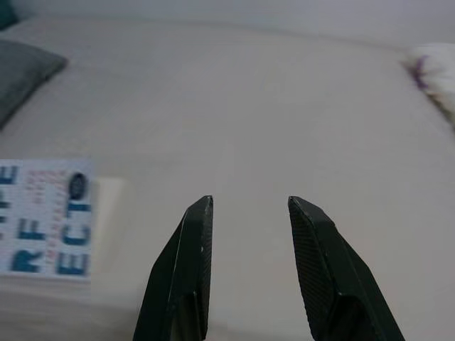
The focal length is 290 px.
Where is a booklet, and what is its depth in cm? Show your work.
Location: (42, 216)
Edge pixels: (47, 159), (47, 278)
Size in pixels = 278 - 159 = 119 px
Actual size ≈ 14.9 cm
Distance from the camera = focal length × actual size / size in pixels = 290 × 14.9 / 119 = 36.3 cm
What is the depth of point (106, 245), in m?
0.385
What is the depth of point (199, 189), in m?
0.448
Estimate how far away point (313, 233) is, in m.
0.082
